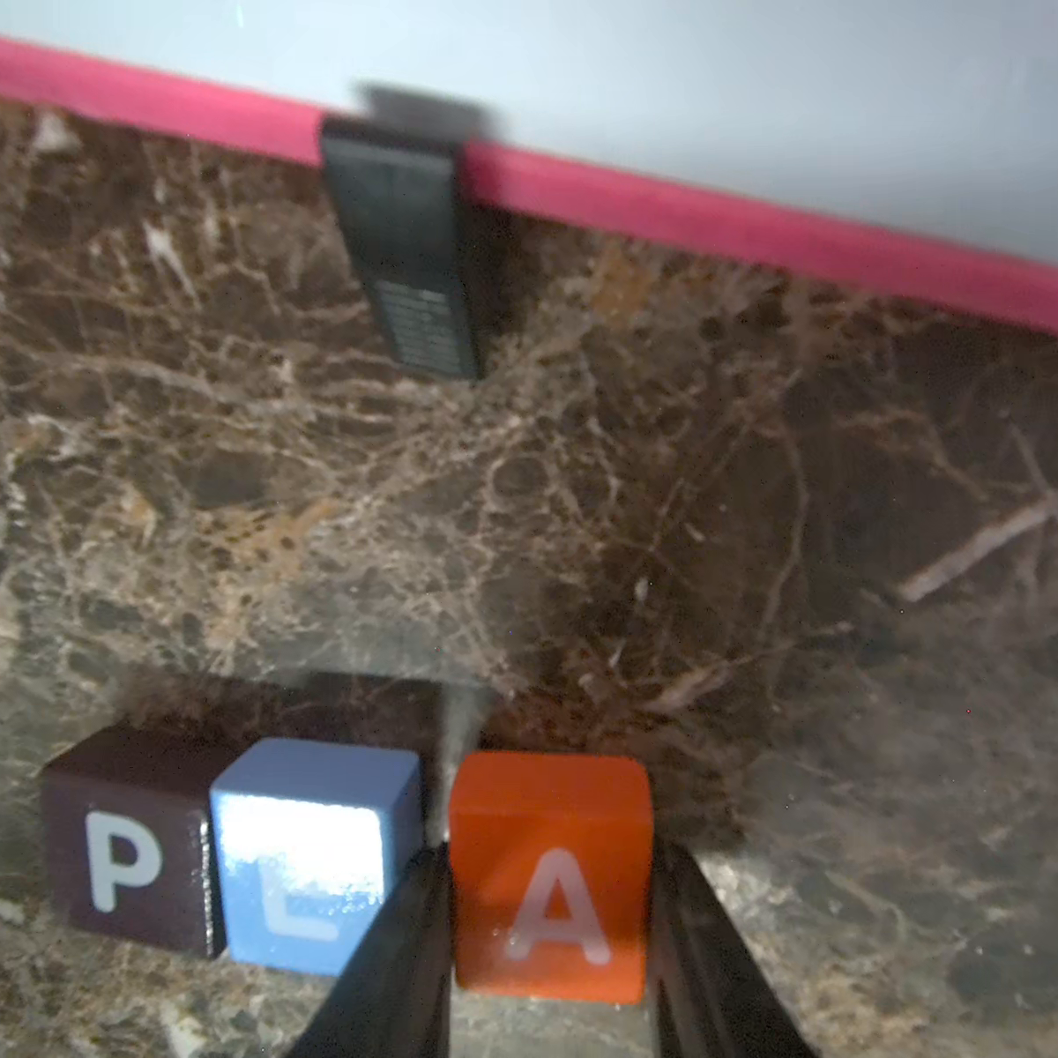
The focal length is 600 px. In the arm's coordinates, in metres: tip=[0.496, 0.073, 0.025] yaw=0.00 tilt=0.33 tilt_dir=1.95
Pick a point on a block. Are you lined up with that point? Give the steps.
Block: pixel (550, 869)
Spot straight below the gripper: (545, 881)
Offset right in the picture: about 0.002 m
Offset up in the picture: about 0.010 m
Picture right, in the arm's axes = (cos(yaw), sin(yaw)) = (cos(0.00), sin(0.00)) = (1.000, 0.000)
Picture up, in the arm's axes = (-sin(yaw), cos(yaw)) = (0.000, 1.000)
Move = offset right * picture right + offset up * picture up = 0.002 * (1.000, 0.000) + 0.010 * (0.000, 1.000) = (0.002, 0.010) m
New position = tip + move = (0.496, 0.073) + (0.002, 0.010) = (0.498, 0.083) m
Length of the move = sqrt(0.002^2 + 0.010^2) = 0.010 m
Lined up (within 0.02 m)? 0.010 < 0.02, so yes
